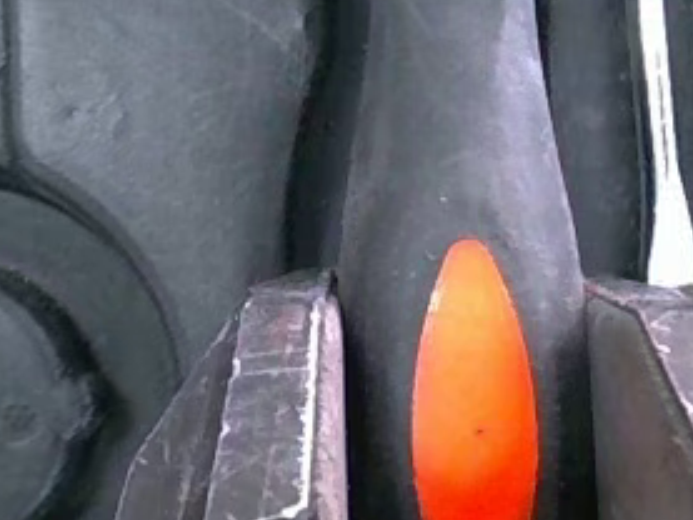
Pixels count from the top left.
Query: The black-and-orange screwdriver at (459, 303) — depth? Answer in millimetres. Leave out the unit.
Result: 83
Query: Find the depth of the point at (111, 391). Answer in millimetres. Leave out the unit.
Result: 106
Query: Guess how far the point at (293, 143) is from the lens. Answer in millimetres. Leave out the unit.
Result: 104
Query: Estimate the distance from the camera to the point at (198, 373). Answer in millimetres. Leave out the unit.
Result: 75
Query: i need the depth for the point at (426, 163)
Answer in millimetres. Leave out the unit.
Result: 87
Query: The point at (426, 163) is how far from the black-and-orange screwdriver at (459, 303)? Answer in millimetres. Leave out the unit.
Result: 13
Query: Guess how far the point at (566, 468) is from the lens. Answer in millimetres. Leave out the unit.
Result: 82
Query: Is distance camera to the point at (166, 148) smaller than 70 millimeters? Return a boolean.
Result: False
